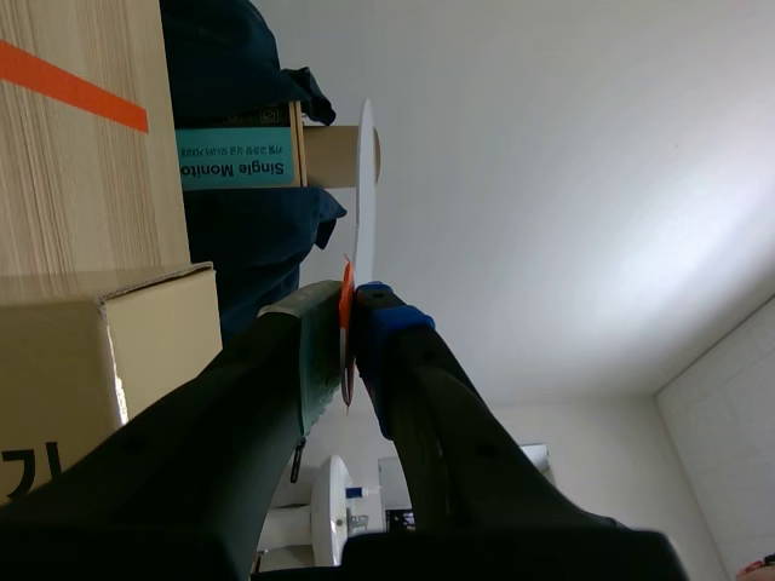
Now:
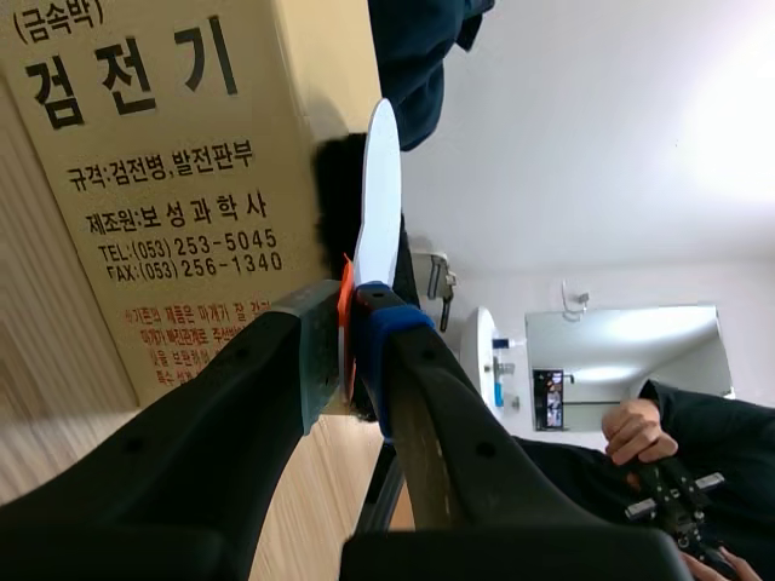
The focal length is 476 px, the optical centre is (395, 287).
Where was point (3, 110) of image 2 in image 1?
out of view
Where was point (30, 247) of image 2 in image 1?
out of view
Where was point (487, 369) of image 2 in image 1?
[340, 523]
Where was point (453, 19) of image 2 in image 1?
[308, 236]
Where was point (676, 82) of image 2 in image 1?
[497, 262]
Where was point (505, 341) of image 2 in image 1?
[358, 490]
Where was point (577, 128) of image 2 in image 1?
[420, 292]
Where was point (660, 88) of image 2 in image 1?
[486, 266]
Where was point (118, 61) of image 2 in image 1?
out of view
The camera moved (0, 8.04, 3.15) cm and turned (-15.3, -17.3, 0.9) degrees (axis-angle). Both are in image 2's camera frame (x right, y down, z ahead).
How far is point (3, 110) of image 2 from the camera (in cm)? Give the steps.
In image 1: out of view, so can't triangulate
Depth ≈ 15.2 cm
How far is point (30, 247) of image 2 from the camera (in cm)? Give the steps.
In image 1: out of view, so can't triangulate
Depth ≈ 15.8 cm
